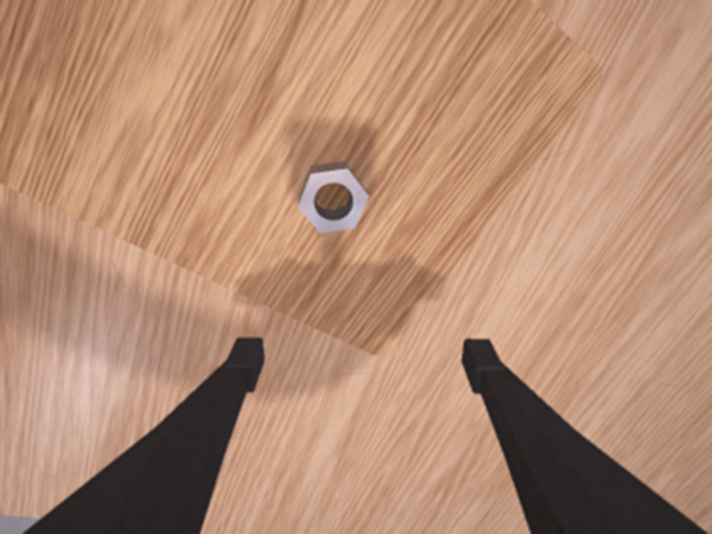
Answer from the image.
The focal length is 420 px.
Operator: What is the remaining forward travel for the fingers to reach the nut at (333,216)? Tell me briefly.
Robot: Approx. 5.7 inches.
Operator: how much left or right till im lined up with the nut at (333,216)
Tell me briefly.
Robot: About 0.7 inches left, I think.
Operator: Is point (174,253) left or right of the robot hand? Tell me briefly.
Robot: Left.
